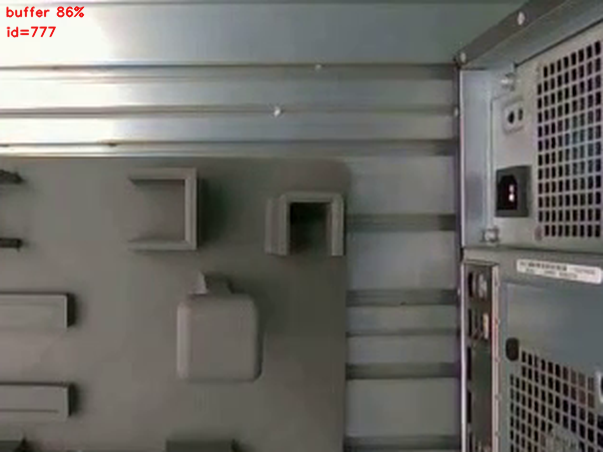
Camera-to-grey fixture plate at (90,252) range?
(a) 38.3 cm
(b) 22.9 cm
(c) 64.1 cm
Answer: (a)
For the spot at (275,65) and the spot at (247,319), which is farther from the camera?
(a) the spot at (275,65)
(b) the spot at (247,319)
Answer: (a)
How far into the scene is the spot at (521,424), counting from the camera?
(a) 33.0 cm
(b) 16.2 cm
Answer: (a)
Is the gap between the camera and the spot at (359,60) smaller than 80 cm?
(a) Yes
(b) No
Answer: (a)
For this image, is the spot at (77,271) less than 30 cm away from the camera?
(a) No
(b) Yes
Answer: (a)
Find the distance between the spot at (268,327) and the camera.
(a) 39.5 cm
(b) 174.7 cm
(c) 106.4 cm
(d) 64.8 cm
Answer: (a)
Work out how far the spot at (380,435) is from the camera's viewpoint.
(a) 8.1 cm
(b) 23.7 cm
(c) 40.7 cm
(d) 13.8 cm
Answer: (c)
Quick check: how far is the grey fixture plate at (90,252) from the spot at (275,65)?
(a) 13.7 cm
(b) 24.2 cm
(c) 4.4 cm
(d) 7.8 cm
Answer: (a)
